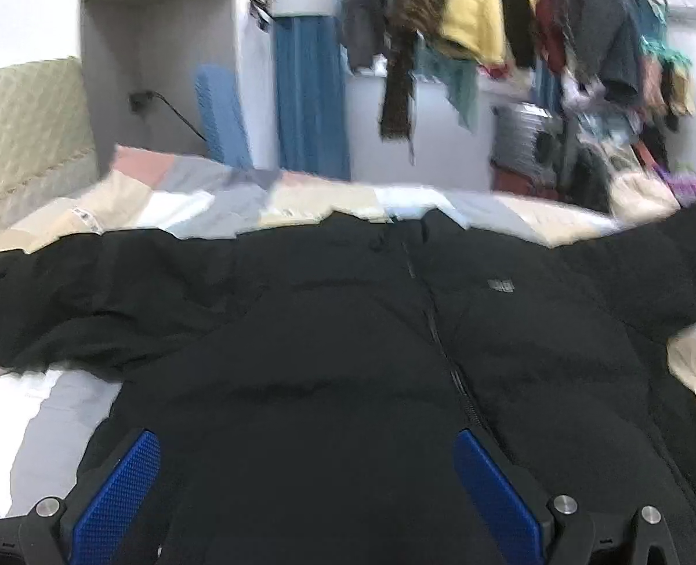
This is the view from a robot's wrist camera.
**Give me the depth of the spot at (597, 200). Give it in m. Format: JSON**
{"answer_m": 1.586}

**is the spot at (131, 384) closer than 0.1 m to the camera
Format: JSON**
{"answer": false}

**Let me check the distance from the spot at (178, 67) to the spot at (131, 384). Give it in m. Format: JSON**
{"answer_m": 1.373}

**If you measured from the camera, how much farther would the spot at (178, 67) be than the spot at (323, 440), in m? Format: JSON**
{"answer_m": 0.906}

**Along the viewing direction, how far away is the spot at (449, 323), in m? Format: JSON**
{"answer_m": 0.344}

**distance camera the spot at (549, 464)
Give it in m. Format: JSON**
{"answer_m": 0.183}

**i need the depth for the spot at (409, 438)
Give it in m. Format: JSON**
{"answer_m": 0.215}

